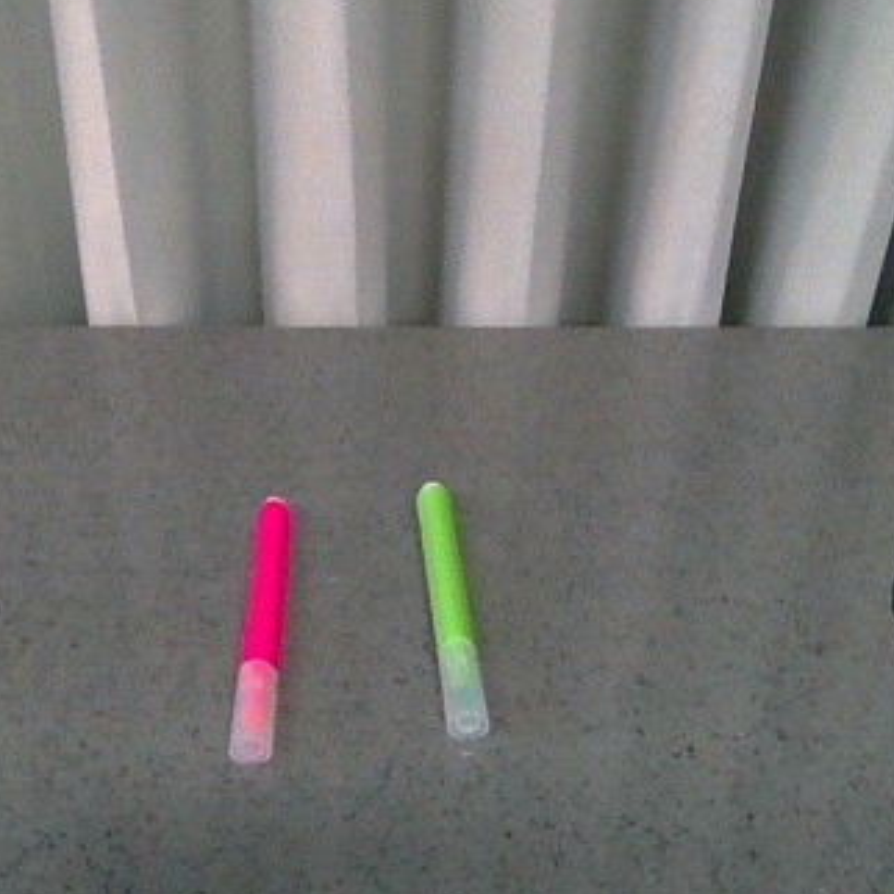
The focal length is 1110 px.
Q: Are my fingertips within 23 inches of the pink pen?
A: yes
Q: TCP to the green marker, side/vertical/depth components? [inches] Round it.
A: 2 inches to the right, then 10 inches down, then 9 inches forward
